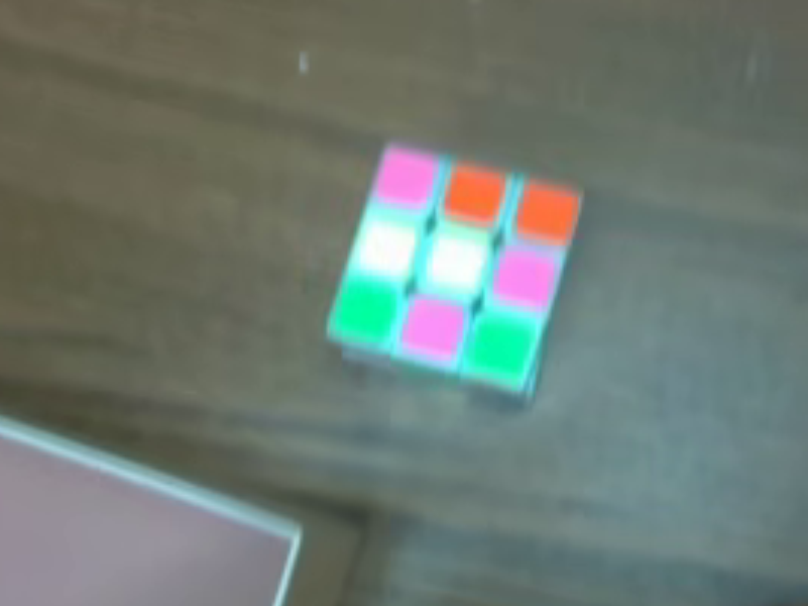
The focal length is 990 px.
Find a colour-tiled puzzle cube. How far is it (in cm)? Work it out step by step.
Position in the image: (455, 268)
Edges: (354, 242), (554, 293)
Apparent size = √((554 − 354)² + (293 − 242)²) = 206 px
True size ≈ 5.5 cm
Depth = focal length × true size ÷ apparent size = 990 × 5.5 ÷ 206 = 26.4 cm
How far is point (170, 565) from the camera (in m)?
0.313
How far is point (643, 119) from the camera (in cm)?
32.0
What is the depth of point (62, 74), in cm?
35.1
